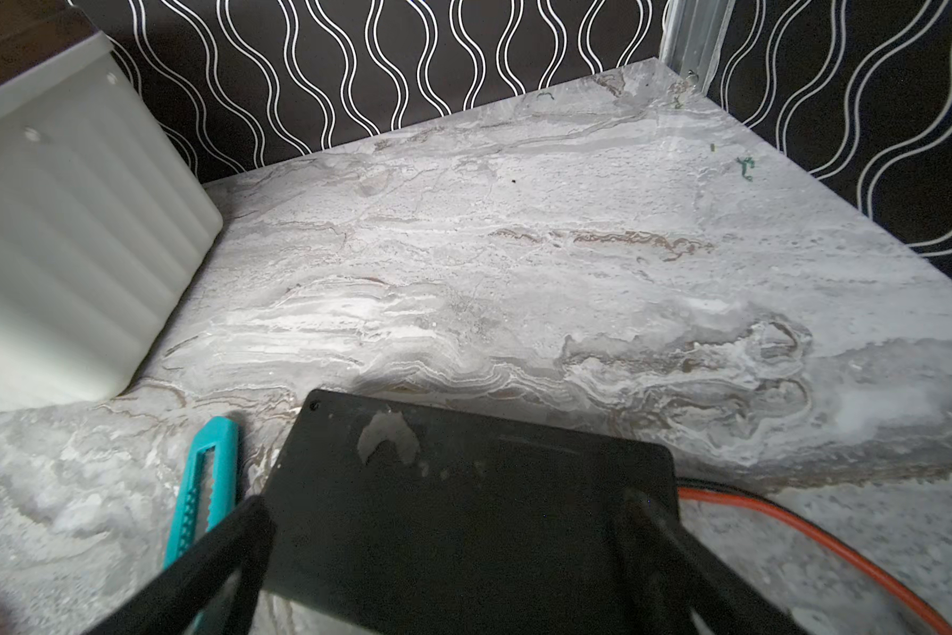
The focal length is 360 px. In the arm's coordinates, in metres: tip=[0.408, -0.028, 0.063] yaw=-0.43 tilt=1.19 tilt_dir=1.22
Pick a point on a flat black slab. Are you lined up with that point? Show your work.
Flat black slab: pixel (477, 469)
Spot straight below the gripper: (465, 539)
Gap right in the picture ~ 0.004 m
Gap up in the picture ~ 0.020 m
Picture right, in the arm's axes = (cos(yaw), sin(yaw)) = (cos(-0.43), sin(-0.43)) = (0.909, -0.417)
Picture up, in the arm's axes = (-sin(yaw), cos(yaw)) = (0.417, 0.909)
Move = gap right * picture right + gap up * picture up = 0.004 * (0.909, -0.417) + 0.020 * (0.417, 0.909) = (0.012, 0.017) m
Target = tip + move = (0.408, -0.028) + (0.012, 0.017) = (0.420, -0.011) m
Distance to move = sqrt(0.012**2 + 0.017**2) = 0.021 m
Lined up (within 0.02 m)? 0.021 >= 0.02, so no
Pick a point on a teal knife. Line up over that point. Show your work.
Teal knife: pixel (208, 486)
Spot straight below the gripper: (465, 539)
Gap right in the picture ~ -0.126 m
Gap up in the picture ~ 0.028 m
Picture right, in the arm's axes = (cos(yaw), sin(yaw)) = (cos(-0.43), sin(-0.43)) = (0.909, -0.417)
Picture up, in the arm's axes = (-sin(yaw), cos(yaw)) = (0.417, 0.909)
Move = gap right * picture right + gap up * picture up = -0.126 * (0.909, -0.417) + 0.028 * (0.417, 0.909) = (-0.103, 0.078) m
Target = tip + move = (0.408, -0.028) + (-0.103, 0.078) = (0.305, 0.050) m
Distance to move = sqrt((-0.103)**2 + 0.078**2) = 0.129 m
Lined up to begin with (within 0.02 m)? 0.129 >= 0.02, so no
